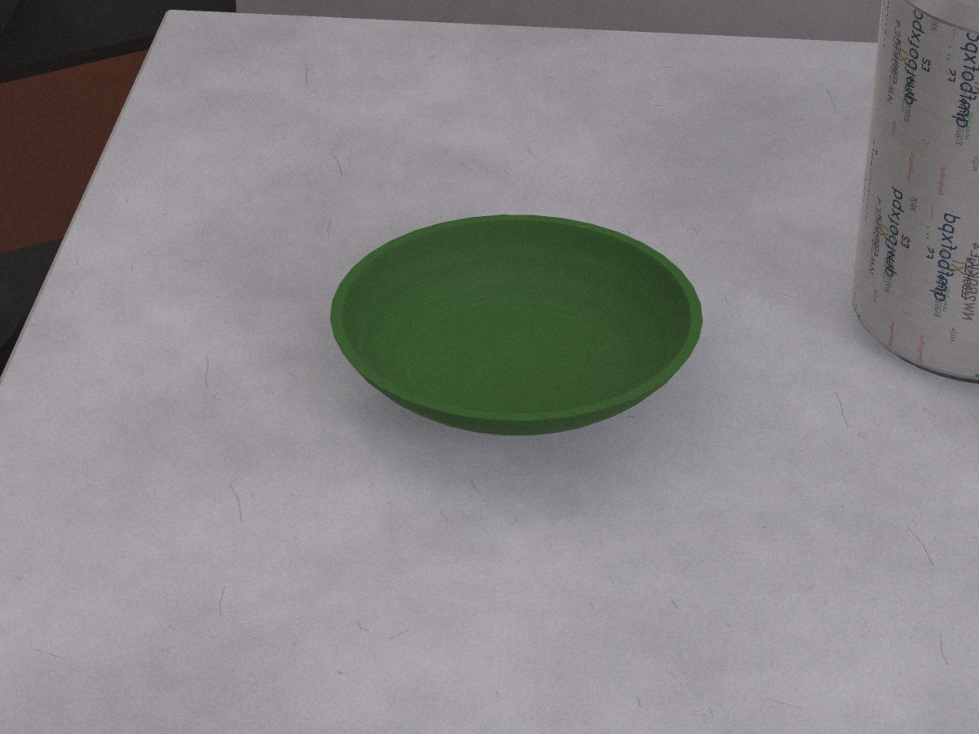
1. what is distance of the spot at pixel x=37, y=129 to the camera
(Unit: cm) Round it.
246
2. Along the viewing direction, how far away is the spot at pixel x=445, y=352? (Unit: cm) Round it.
67
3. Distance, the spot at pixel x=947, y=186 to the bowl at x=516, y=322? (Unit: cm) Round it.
13
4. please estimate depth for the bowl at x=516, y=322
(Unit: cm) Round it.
69
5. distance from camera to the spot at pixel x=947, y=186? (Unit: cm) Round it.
64
